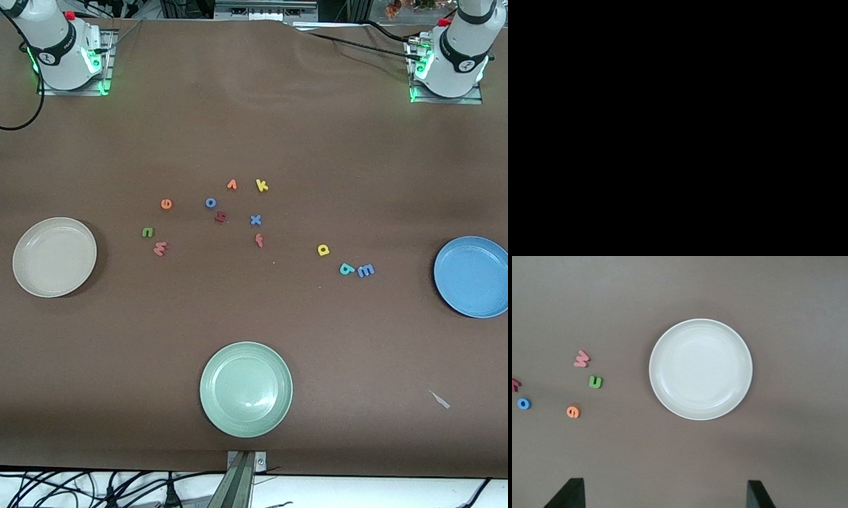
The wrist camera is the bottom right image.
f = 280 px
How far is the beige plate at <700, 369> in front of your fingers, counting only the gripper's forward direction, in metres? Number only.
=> 0.40
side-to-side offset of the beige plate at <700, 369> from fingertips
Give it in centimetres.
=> 4 right
